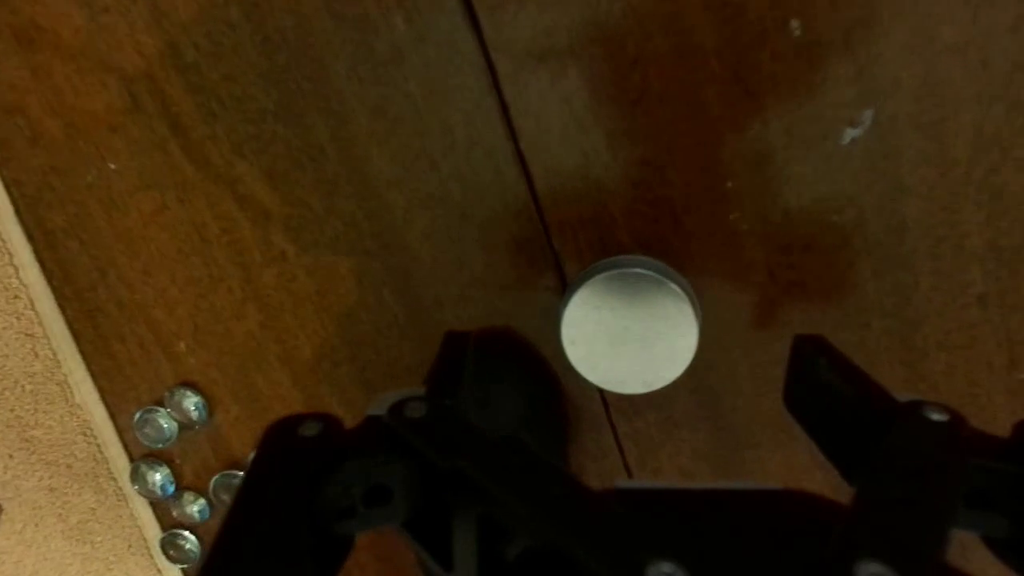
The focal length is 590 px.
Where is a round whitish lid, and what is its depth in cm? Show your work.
Pixel: (630, 313)
Edge pixels: (561, 325), (699, 325)
Size in the image = 699 − 561 = 138 px
Actual size ≈ 4.1 cm
Depth = focal length × actual size / size in the image = 590 × 4.1 / 138 = 17.5 cm
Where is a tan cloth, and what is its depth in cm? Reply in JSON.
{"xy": [73, 521], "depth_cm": 27.5}
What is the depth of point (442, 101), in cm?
17.7
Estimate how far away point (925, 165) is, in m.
0.158
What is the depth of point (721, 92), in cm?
16.2
